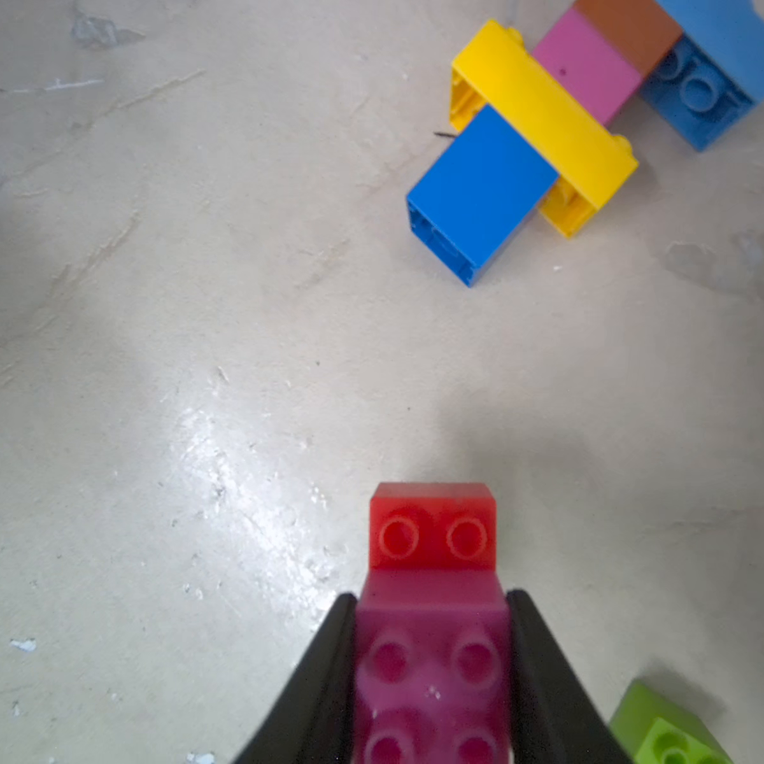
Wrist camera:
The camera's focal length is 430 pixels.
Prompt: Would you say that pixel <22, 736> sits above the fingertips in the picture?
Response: No.

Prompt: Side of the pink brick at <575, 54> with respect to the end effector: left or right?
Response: Right.

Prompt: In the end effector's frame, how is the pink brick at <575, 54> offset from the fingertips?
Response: Right: 43 millimeters / up: 112 millimeters / forward: 101 millimeters.

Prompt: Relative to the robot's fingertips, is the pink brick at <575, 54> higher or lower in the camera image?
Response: Higher.

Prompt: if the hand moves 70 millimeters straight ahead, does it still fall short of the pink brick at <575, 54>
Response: Yes.

